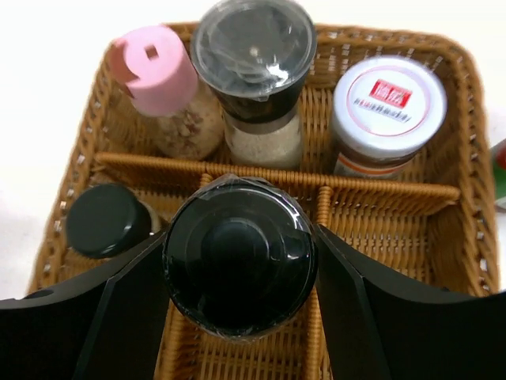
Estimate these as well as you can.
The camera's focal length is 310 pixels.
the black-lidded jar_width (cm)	5.5
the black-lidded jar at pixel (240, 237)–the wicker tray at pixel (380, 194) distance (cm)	14.0
